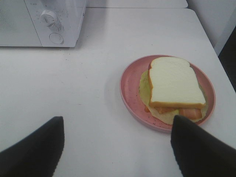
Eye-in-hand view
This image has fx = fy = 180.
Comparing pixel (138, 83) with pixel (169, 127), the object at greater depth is pixel (138, 83).
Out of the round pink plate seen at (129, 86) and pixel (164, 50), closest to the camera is the round pink plate seen at (129, 86).
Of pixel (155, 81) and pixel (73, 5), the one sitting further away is pixel (73, 5).
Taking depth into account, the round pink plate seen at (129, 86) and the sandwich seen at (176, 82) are 10.8cm apart.
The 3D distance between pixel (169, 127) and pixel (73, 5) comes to 38.4cm.
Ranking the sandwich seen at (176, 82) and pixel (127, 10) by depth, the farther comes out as pixel (127, 10).
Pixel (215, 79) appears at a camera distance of 46.6cm.
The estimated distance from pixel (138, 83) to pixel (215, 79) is 19.7cm.
